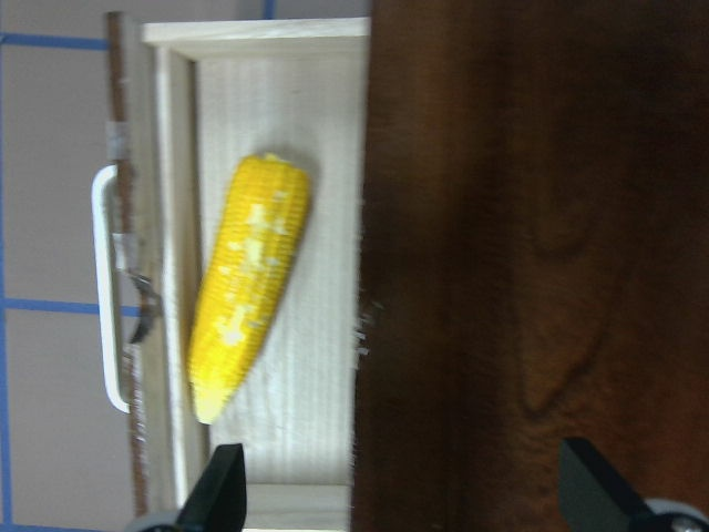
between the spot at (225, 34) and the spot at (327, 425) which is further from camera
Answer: I think the spot at (327, 425).
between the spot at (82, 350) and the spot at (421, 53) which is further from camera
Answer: I think the spot at (82, 350).
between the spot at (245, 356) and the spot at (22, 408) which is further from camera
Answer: I think the spot at (22, 408).
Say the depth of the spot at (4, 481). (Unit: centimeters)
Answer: It's about 53.0 centimetres away.
